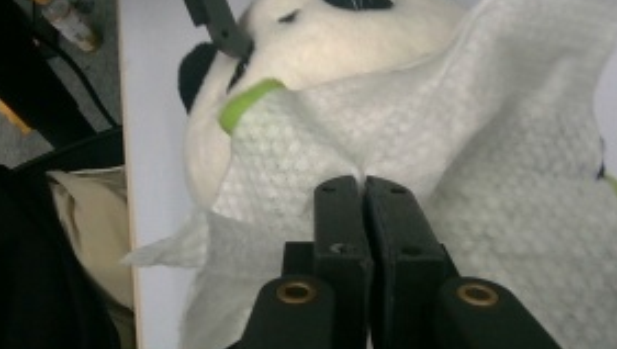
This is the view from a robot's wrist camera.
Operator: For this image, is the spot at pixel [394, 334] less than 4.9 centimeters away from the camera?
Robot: no
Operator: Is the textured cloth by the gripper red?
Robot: No, the textured cloth is white.
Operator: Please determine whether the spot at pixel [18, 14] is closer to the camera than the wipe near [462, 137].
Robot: no
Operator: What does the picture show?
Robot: A black gripper holds a white textured cloth over a black-and-white plush toy on a white table, with another dark gripper part near the top.
